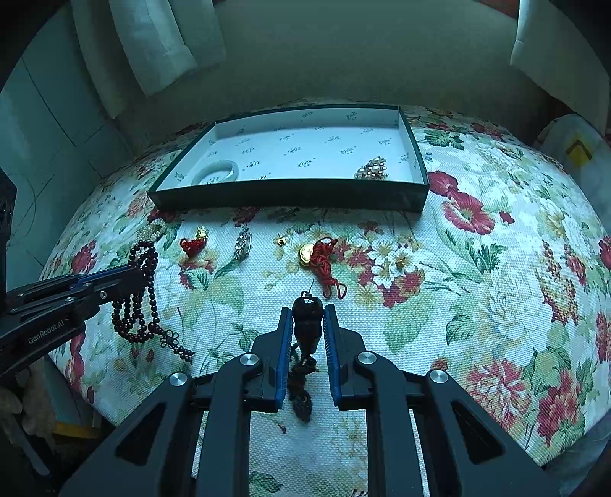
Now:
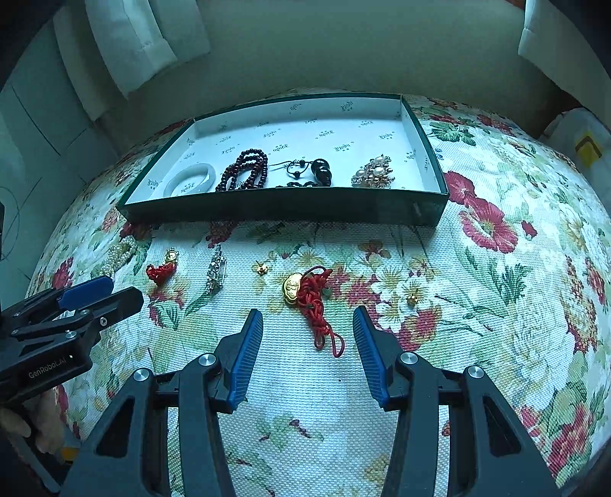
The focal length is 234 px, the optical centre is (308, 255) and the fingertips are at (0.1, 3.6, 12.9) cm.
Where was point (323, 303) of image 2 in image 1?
[330, 264]
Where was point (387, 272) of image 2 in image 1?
[380, 244]
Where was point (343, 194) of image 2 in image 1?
[344, 184]
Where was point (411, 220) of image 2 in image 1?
[401, 207]
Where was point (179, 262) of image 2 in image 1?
[209, 238]
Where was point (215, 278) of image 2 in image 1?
[244, 247]
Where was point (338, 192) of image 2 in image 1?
[341, 183]
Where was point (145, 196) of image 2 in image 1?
[173, 185]
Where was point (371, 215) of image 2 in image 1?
[368, 201]
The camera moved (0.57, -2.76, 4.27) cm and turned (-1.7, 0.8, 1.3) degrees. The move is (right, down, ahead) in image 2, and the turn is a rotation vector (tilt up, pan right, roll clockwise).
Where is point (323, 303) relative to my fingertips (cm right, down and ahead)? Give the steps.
In image 1: (330, 264)
Lens distortion: small
With the camera's turn undone = (330, 264) rotated by (1.7, -0.8, -1.3) degrees = (327, 257)
Shift in y = 257 - 303 = -46 px
Pixels from centre = 257 - 255 = 2 px
Depth = (focal length × move down - pixels from centre × move ahead) / shift = (234 × (-2.76) - 2 × 4.27) / (-46) = (-645.84 - 8.54) / (-46) = -654.38 / (-46) = 14.2 cm
Right of the camera = (x - centre x) × depth / focal length = (323 - 308) × 14.2 / 234 = 0.9 cm
Down from the camera = (y - centre y) × depth / focal length = (303 - 255) × 14.2 / 234 = 2.9 cm
Offset = (right, down, depth) - fingertips = (0.9, 2.9, 14.2) - (0.1, 3.6, 12.9) = (0.8, -0.7, 1.3) cm
Is that point where the fingertips would close? maybe
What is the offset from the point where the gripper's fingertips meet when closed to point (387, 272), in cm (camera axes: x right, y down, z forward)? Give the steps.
In image 1: (380, 244)
Lens distortion: small
With the camera's turn undone = (380, 244) rotated by (1.7, -0.8, -1.3) degrees = (376, 235)
Shift in y = 235 - 272 = -37 px
Pixels from centre = 235 - 255 = -20 px
Depth = (focal length × move down - pixels from centre × move ahead) / shift = (234 × (-2.76) - (-20) × 4.27) / (-37) = (-645.84 - (-85.4)) / (-37) = -560.44 / (-37) = 15.1 cm
Right of the camera ≈ 5.3 cm
Down from the camera ≈ 1.1 cm
Offset = (right, down, depth) - fingertips = (5.3, 1.1, 15.1) - (0.1, 3.6, 12.9) = (5.2, -2.5, 2.2) cm
Is that point where the fingertips would close? no
